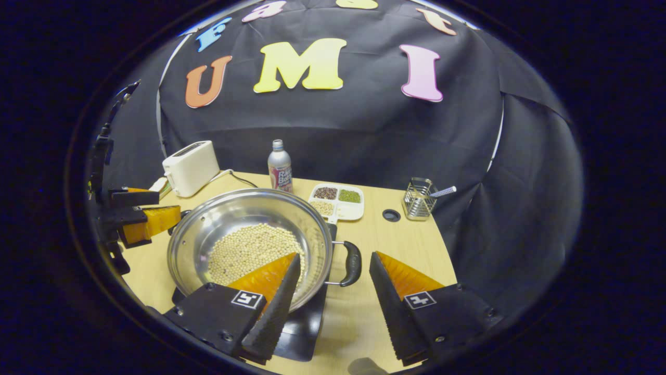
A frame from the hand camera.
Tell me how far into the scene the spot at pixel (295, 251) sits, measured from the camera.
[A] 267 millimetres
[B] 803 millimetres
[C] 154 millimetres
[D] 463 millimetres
A
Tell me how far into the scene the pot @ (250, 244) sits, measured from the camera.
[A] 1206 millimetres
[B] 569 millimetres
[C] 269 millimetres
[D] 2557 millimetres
C
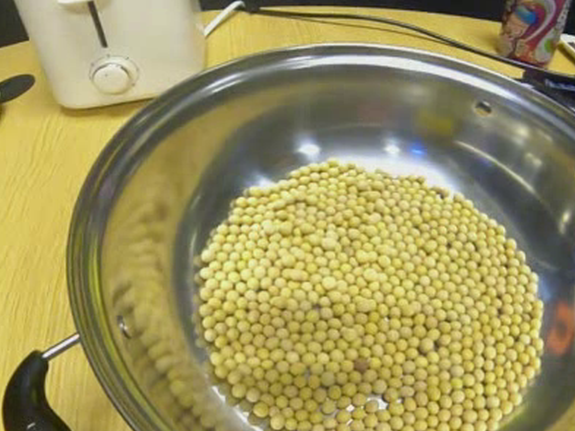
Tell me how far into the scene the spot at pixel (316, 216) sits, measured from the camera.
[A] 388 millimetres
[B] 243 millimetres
B
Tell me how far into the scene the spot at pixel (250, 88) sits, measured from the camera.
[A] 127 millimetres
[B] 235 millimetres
B
